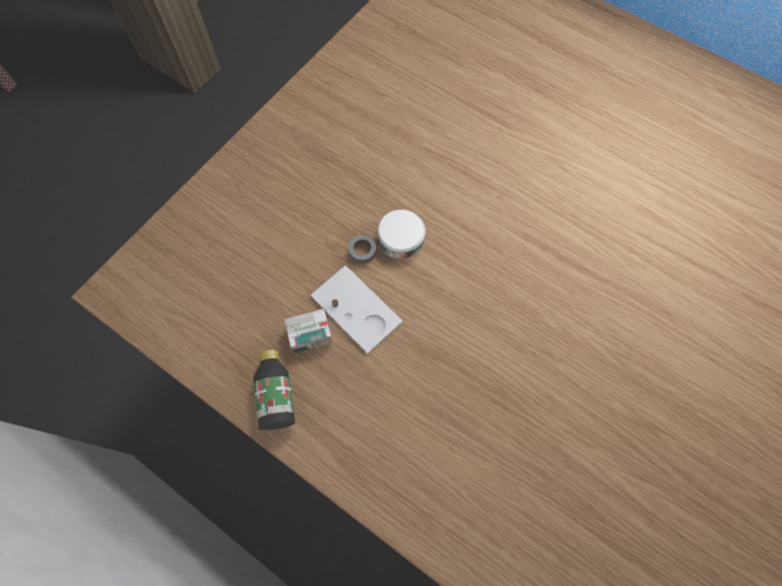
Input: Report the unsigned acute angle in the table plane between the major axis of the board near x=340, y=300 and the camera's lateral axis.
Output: 46°
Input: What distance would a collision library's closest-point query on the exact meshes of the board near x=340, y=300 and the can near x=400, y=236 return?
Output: 2.7 inches
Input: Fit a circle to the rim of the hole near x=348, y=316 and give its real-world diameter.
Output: 0.5 inches
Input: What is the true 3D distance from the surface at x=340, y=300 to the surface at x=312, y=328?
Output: 3.1 inches
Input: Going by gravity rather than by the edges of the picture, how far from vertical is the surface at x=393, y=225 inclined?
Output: 90°
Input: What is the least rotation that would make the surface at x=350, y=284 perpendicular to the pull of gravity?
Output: 0°
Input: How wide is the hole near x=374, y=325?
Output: 1.6 inches
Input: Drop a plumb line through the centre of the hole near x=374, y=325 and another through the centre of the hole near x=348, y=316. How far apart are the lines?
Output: 1.8 inches
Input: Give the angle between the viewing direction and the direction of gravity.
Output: 22°
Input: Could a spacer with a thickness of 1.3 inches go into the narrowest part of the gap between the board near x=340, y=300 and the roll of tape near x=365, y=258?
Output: no
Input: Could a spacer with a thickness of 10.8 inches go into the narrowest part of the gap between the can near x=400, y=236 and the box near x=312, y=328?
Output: no
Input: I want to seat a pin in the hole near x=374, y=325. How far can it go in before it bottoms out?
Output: 0.3 inches
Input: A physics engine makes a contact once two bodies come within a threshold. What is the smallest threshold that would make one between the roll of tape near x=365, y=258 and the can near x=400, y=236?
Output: 0.3 inches
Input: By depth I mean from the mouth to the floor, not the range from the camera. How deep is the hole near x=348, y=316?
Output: 0.2 inches
